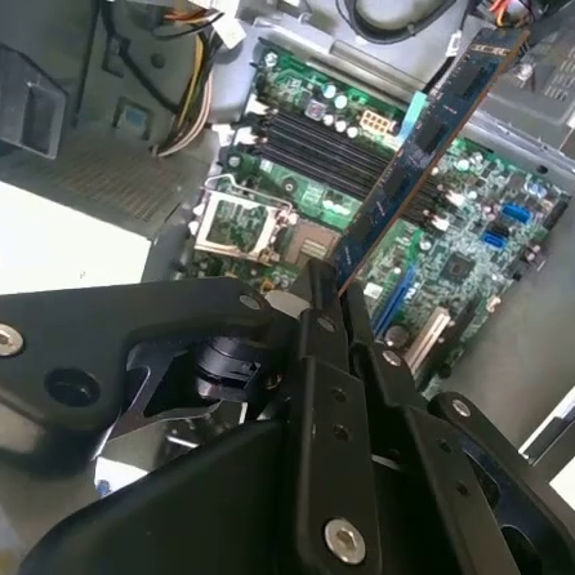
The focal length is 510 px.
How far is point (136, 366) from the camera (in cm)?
8.7
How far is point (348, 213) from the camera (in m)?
0.38
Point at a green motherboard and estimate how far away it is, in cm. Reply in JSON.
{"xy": [467, 245], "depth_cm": 39.3}
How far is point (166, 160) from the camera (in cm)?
34.9
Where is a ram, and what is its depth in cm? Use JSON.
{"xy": [427, 141], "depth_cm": 14.4}
